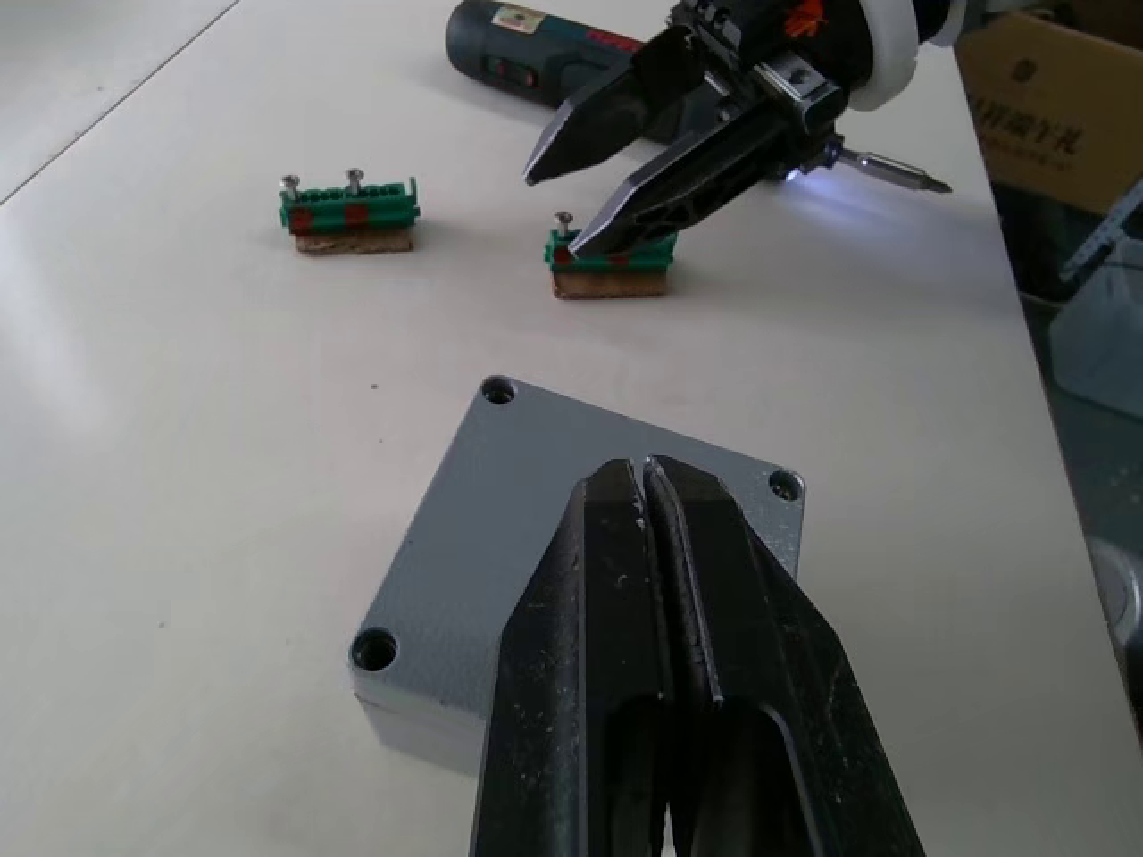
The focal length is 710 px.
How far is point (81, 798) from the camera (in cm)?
15.3
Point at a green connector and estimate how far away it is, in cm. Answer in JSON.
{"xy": [386, 206], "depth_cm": 26.2}
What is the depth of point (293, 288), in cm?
25.1
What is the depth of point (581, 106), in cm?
25.5
